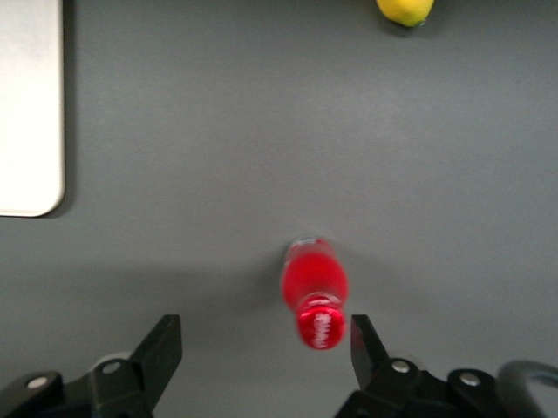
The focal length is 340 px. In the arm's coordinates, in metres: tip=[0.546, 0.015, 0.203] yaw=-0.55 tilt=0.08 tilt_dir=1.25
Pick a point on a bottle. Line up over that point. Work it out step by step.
Bottle: at (315, 283)
Going straight down, the gripper lands at: (279, 249)
Offset right in the picture ≈ 0.029 m
Offset up in the picture ≈ 0.000 m
Picture right, in the arm's axes = (cos(yaw), sin(yaw)) = (cos(-0.55), sin(-0.55)) = (0.853, -0.523)
Picture up, in the arm's axes = (-sin(yaw), cos(yaw)) = (0.523, 0.853)
Move = offset right × picture right + offset up × picture up = 0.029 × (0.853, -0.523) + 0.000 × (0.523, 0.853) = (0.025, -0.015) m
Goal = tip + move = (0.546, 0.015) + (0.025, -0.015) = (0.571, 0.000) m
Distance to move = √(0.025² + (-0.015)²) = 0.029 m
Already lined up (within 0.02 m)? 0.029 ≥ 0.02, so no
